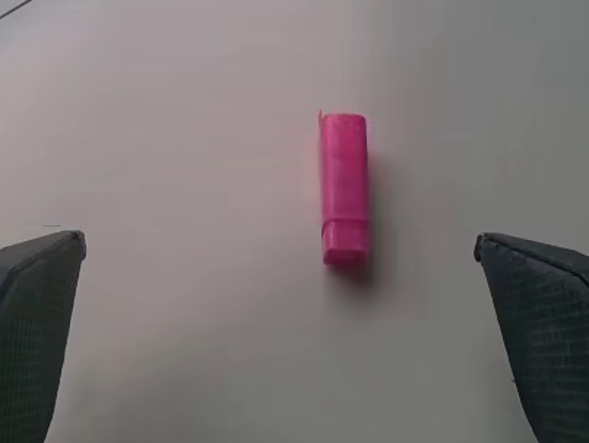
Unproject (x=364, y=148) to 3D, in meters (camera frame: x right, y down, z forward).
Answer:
(0.015, -0.016, 0.127)

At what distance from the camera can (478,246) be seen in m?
0.11

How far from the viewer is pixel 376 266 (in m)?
0.13

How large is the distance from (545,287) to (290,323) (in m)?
0.05

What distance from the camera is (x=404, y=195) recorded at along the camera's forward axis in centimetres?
13.7

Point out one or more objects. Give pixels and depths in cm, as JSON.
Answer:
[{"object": "cap", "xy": [345, 184], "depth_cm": 12.2}]

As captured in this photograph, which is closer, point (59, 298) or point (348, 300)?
point (59, 298)

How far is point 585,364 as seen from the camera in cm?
7.7

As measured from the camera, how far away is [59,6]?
0.17 m

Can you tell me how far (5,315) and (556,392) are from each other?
74 mm

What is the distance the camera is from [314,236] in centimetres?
13.2

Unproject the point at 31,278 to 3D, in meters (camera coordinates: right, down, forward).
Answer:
(-0.035, 0.008, 0.073)

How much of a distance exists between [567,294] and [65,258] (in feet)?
0.24

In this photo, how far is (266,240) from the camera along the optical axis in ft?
0.43

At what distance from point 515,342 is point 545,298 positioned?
0.56 inches

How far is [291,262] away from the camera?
128mm
